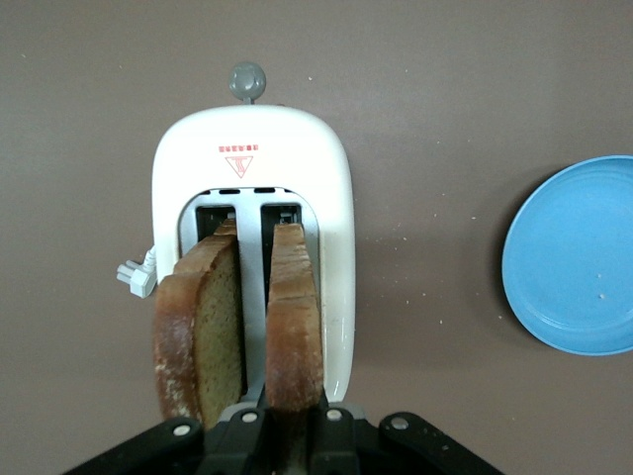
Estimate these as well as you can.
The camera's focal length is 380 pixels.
1. Compute the depth of the spot at x=565, y=280 in camera coordinates.
391 mm.
2. Depth comparison between the toaster at x=252, y=157 and the spot at x=220, y=28: which is farther?
The spot at x=220, y=28.
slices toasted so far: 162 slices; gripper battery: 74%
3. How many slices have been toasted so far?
So far, 162 slices have been toasted.
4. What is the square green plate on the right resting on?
The plate is round and blue, resting on a brownish-grey surface.
5. Find which of the spot at x=231, y=217 and the spot at x=369, y=325 lies farther from the camera.
The spot at x=369, y=325.
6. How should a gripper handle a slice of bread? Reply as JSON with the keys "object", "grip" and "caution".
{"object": "slice of bread", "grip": "light, even pressure on the flat faces", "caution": "avoid squeezing hard, as bread can crush or crumble"}
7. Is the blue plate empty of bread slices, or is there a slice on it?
Empty of bread slices
